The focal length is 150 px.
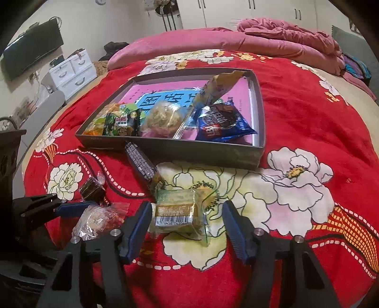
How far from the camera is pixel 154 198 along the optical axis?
0.473ft

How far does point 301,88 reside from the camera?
0.208 meters

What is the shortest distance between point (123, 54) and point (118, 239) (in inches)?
36.04

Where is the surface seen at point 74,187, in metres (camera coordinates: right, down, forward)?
(-0.172, 0.032, 0.169)

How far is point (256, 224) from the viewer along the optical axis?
103 mm

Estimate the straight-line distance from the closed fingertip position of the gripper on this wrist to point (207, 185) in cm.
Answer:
2.5

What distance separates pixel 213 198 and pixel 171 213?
1.61 inches

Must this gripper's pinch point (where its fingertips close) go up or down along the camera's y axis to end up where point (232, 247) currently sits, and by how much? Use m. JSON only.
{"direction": "down", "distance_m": 0.027}

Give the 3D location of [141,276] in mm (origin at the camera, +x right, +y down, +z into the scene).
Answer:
(-40, 95, 93)

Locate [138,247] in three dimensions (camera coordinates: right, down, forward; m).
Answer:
(-0.032, 0.053, 0.080)

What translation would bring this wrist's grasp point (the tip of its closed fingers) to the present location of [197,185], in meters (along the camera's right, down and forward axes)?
(0.008, -0.017, 0.010)

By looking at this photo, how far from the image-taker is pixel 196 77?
28.4 centimetres

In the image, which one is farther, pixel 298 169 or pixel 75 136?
pixel 75 136

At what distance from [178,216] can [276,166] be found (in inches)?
4.38

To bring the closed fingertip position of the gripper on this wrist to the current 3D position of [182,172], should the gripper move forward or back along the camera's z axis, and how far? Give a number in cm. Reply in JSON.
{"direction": "forward", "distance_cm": 2.6}

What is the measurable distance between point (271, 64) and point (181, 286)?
510 mm

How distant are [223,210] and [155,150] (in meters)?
0.102

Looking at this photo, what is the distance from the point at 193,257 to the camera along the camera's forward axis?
0.098m

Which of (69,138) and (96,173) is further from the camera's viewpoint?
(69,138)

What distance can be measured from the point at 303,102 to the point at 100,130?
1.143 ft

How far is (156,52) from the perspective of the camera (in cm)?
51.5

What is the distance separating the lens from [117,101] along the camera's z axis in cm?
29.1

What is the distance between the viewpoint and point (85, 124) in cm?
22.7

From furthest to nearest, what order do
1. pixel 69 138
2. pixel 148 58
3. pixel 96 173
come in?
pixel 148 58 > pixel 69 138 > pixel 96 173

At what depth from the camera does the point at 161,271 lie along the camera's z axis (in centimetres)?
9.4

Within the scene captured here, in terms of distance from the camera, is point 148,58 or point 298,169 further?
point 148,58

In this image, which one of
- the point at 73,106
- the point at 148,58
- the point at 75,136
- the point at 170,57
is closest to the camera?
the point at 75,136
